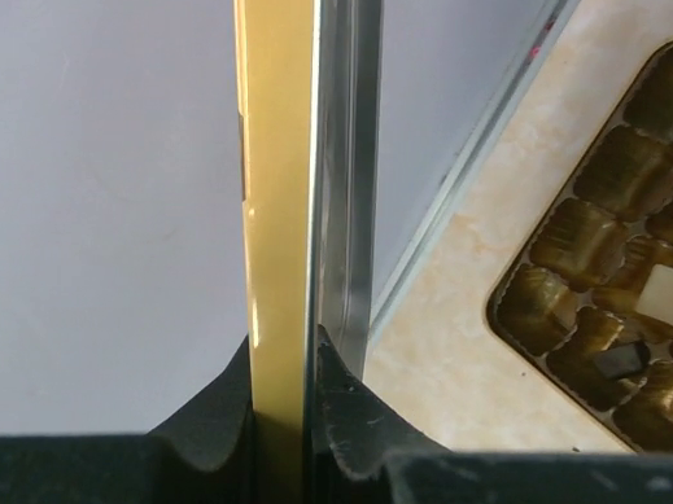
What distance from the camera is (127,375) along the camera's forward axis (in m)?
0.422

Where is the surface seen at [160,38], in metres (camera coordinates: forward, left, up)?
(0.305, 0.098, 0.119)

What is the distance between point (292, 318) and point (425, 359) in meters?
0.358

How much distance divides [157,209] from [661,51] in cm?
29.3

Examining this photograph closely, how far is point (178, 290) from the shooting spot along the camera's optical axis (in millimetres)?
405

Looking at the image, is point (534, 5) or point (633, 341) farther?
point (534, 5)

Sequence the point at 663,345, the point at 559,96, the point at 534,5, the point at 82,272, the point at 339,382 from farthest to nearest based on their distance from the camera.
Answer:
1. the point at 534,5
2. the point at 559,96
3. the point at 82,272
4. the point at 663,345
5. the point at 339,382

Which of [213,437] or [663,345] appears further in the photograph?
[663,345]

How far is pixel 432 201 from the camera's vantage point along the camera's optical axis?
454mm

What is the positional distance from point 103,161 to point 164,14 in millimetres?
91

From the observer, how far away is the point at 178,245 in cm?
38.4

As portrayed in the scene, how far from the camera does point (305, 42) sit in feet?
0.261

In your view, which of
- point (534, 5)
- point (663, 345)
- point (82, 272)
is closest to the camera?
point (663, 345)

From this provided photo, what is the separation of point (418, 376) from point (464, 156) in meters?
0.173

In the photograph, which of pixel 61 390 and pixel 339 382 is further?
pixel 61 390

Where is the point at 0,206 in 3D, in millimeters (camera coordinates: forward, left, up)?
(303, 192, 26)

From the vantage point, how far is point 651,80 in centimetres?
29.1

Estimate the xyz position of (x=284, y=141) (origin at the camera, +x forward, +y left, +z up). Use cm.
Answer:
(8.3, 0.8, 1.6)

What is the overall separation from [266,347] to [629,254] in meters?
0.262

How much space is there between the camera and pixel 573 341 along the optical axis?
0.311 meters

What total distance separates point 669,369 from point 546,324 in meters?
0.062

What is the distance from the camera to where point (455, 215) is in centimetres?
43.2

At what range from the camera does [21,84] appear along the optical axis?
10.94 inches
